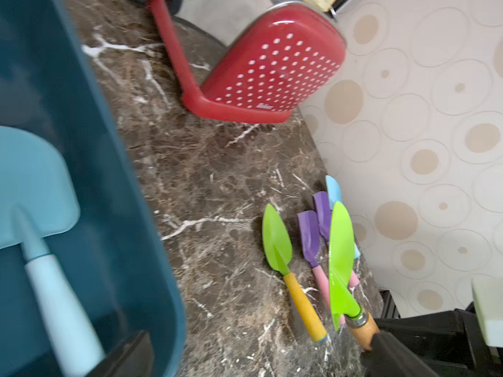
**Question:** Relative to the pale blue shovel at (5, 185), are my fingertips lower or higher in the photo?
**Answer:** lower

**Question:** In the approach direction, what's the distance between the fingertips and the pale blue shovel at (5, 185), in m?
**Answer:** 0.11 metres

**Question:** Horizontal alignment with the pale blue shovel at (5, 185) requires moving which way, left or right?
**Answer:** left

